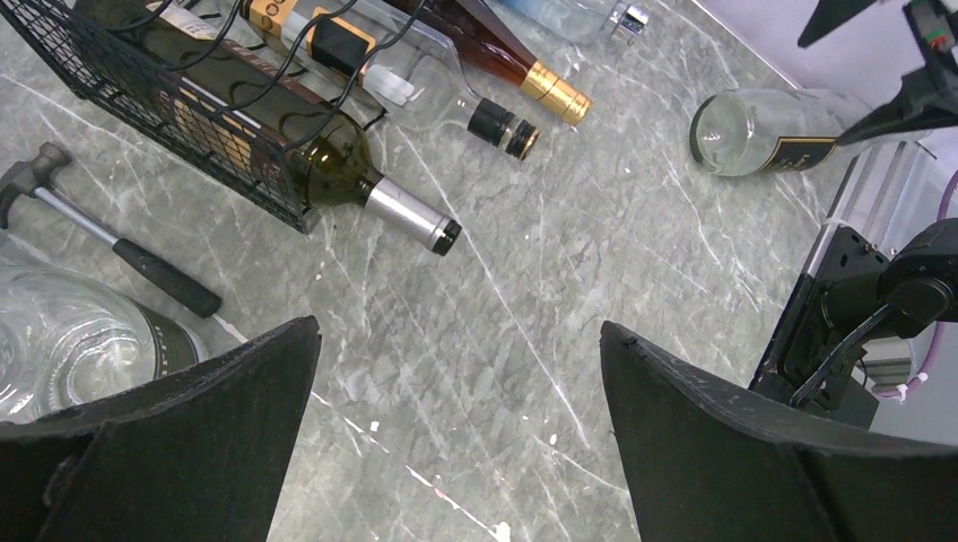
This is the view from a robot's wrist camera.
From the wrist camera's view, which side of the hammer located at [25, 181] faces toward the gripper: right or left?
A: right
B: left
A: right
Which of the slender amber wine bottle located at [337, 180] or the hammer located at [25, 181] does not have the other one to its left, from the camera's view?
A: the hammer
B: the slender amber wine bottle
A: the hammer
